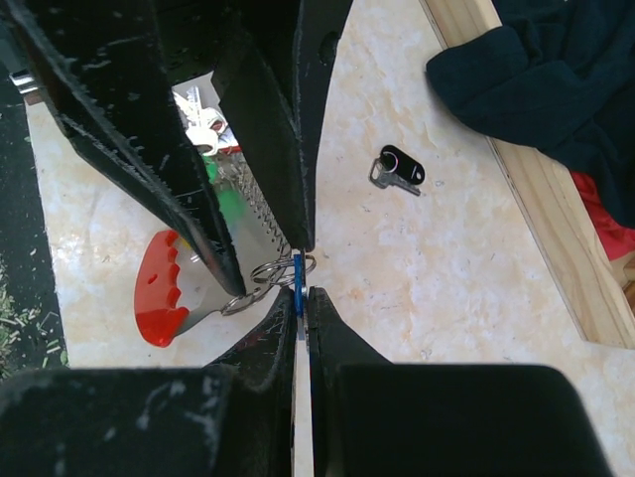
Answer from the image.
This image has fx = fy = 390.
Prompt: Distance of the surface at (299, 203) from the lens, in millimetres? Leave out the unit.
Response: 134

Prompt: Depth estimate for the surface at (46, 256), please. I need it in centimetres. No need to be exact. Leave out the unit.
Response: 26

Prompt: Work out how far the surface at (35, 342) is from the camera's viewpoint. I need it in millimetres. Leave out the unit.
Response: 253

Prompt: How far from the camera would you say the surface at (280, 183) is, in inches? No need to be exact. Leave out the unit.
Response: 5

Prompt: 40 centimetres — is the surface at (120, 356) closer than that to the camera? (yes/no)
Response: Yes

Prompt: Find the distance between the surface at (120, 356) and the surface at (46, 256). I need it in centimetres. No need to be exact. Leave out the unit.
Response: 8

